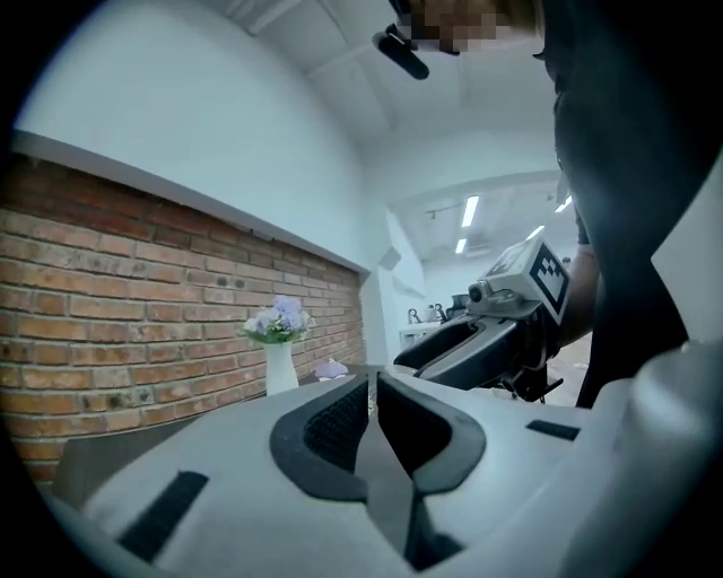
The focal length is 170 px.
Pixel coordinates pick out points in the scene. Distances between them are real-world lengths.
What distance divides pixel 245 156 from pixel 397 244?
139.3 cm

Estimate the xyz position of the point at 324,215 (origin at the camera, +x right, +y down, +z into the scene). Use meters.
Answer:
(-0.243, -0.435, 0.943)

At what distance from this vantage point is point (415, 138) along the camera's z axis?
4.872ft

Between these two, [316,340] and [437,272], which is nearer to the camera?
[316,340]

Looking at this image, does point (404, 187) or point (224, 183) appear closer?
point (224, 183)

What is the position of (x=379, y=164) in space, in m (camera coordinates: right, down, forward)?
(0.141, -1.364, 1.619)

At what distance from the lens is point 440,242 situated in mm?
4186

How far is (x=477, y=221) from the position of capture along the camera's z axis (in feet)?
10.60

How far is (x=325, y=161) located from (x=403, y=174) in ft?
2.80

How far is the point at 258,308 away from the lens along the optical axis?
0.63 meters

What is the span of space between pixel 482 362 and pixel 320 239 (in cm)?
89.6

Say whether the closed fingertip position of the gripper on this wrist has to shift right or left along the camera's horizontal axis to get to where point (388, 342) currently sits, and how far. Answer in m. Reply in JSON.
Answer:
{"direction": "right", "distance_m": 0.179}

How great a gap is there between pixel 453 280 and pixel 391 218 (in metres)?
3.20

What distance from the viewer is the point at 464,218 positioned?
10.222ft

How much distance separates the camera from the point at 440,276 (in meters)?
4.22

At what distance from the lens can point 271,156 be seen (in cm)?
59.2

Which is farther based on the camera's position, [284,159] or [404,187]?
[404,187]

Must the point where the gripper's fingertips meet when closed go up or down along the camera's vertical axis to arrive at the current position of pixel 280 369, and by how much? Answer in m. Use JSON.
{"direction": "down", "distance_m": 0.151}

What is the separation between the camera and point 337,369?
36.3 centimetres

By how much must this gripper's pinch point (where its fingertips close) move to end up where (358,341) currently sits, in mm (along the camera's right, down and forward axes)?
(-68, 376, 1235)

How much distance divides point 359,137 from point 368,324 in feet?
6.98

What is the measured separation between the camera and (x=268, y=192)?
1.906 feet

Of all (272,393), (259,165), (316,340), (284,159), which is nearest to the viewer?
(272,393)

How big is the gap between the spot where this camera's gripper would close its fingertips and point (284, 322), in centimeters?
28.2

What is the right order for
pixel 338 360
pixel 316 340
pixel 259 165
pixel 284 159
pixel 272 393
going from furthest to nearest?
pixel 338 360 > pixel 316 340 > pixel 284 159 > pixel 259 165 > pixel 272 393

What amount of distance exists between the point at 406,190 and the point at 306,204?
3.554 feet

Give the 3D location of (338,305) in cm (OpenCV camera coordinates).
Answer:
(-19.3, 11.6, 117.2)
